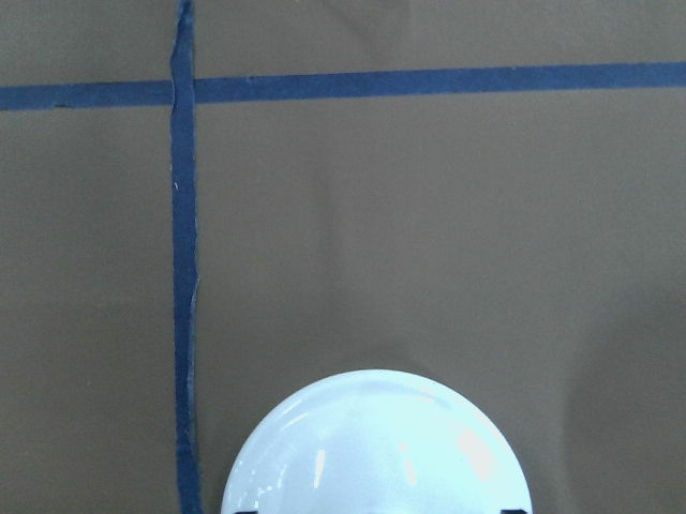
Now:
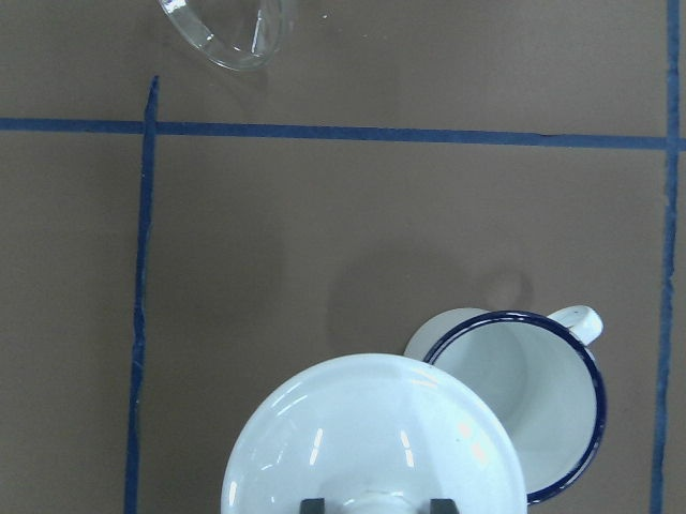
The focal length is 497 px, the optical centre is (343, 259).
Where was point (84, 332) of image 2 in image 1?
out of view
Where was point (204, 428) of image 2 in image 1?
out of view
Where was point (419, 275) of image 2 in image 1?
out of view
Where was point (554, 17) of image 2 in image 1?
out of view
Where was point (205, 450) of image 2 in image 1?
out of view
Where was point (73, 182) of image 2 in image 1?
[96, 236]
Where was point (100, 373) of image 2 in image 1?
out of view
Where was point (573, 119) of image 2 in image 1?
out of view
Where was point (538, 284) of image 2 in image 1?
out of view
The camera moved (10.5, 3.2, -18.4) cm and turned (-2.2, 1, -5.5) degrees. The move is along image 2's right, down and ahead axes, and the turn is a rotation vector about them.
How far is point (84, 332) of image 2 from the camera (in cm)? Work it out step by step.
Same point in image 1: out of view, so can't triangulate
Estimated depth ≈ 37.0 cm
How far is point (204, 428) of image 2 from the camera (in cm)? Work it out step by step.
Same point in image 1: out of view, so can't triangulate
Estimated depth ≈ 37.0 cm
